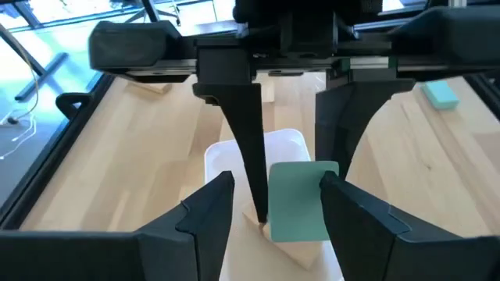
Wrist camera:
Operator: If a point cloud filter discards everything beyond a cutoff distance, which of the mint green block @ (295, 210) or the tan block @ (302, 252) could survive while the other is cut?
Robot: the mint green block
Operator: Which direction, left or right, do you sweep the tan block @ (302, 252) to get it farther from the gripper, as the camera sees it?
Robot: right
